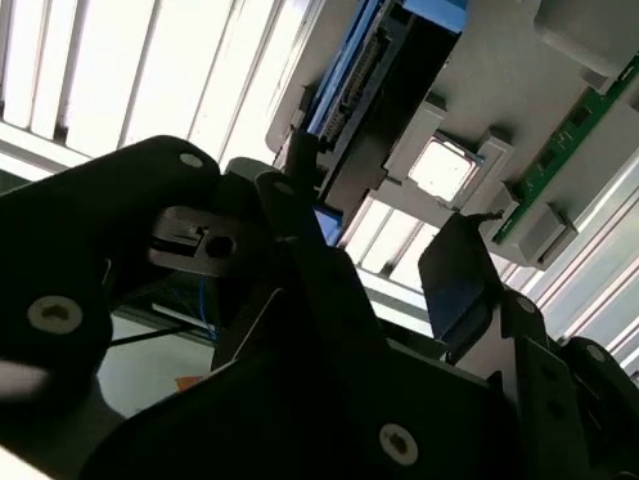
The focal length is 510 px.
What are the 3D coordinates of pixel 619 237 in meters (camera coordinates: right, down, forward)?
(0.207, -0.002, 0.342)

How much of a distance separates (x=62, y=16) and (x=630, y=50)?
11.31 inches

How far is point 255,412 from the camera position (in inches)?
2.73

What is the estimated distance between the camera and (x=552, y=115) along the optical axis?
293mm

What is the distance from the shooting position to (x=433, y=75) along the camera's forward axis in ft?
0.47

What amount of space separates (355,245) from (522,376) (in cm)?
27.5

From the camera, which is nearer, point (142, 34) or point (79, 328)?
point (79, 328)

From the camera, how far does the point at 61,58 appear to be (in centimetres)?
30.4

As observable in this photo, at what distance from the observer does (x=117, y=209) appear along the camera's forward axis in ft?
0.28

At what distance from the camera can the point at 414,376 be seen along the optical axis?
8.4 cm

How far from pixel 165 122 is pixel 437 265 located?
23.4cm

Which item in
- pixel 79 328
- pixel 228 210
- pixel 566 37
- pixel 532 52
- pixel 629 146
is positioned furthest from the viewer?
pixel 629 146

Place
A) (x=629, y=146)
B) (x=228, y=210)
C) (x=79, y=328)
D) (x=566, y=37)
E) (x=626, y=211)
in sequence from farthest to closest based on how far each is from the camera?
1. (x=626, y=211)
2. (x=629, y=146)
3. (x=566, y=37)
4. (x=228, y=210)
5. (x=79, y=328)

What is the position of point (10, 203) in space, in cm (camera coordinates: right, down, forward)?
(-4.7, -0.5, 7.8)

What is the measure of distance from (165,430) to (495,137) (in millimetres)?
275

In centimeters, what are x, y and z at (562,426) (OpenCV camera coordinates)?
(3.9, 3.0, 8.0)

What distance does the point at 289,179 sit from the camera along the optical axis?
0.397 feet

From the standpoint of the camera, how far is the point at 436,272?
145 mm

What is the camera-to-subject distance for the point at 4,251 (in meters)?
0.07

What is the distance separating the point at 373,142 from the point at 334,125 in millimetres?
13

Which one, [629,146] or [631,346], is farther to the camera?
[631,346]

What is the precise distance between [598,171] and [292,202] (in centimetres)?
27.2

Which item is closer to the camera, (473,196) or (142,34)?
(142,34)
